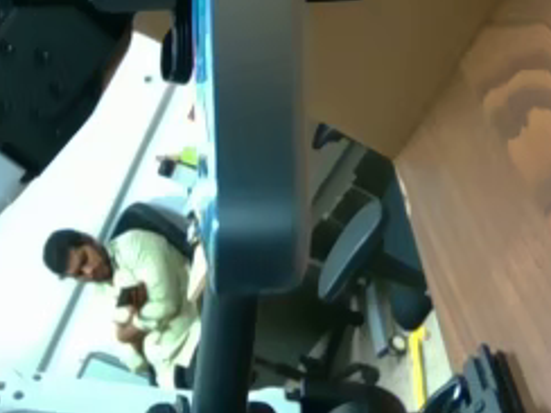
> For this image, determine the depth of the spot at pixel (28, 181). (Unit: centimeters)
29.2 centimeters.
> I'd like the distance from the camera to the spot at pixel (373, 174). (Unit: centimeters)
234.8 centimeters.
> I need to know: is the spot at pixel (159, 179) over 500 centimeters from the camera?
Nope.
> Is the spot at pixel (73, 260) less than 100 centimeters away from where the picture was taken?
Nope.
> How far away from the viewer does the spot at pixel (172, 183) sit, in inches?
97.6 inches.
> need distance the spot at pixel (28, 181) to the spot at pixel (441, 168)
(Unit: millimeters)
565 millimeters.
